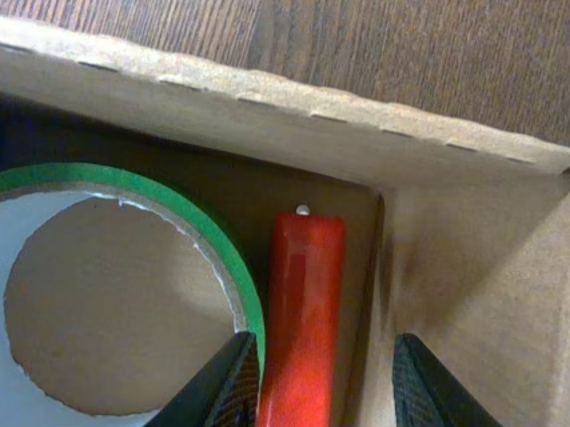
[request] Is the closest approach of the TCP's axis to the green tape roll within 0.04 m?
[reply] no
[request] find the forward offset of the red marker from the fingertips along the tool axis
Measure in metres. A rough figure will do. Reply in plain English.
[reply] 0.04 m in the pointing direction.
